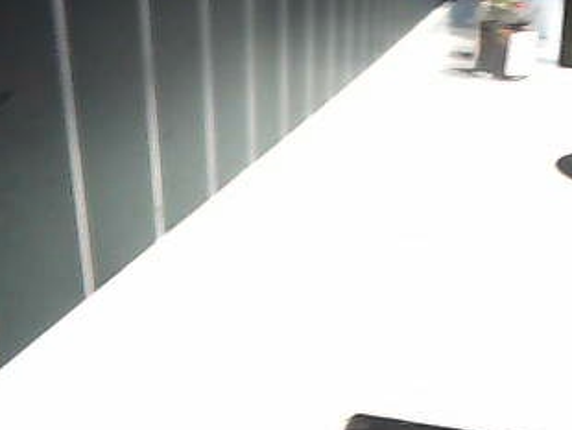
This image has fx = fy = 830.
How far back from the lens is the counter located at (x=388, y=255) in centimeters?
~61.2 cm

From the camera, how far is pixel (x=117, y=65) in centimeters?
~40.4 cm

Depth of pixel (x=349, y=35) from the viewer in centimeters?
~86.0 cm

